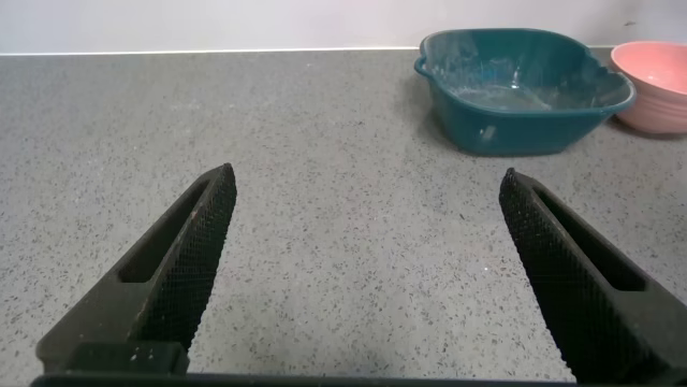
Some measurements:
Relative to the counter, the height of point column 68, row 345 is 20.0 cm.
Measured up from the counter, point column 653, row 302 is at 19.6 cm.
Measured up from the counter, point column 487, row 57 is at 4.7 cm.
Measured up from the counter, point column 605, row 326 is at 19.1 cm.
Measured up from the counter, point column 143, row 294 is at 19.8 cm.
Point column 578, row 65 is 6.6 cm above the counter.
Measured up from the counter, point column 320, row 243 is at 0.0 cm.
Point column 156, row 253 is 19.3 cm above the counter.
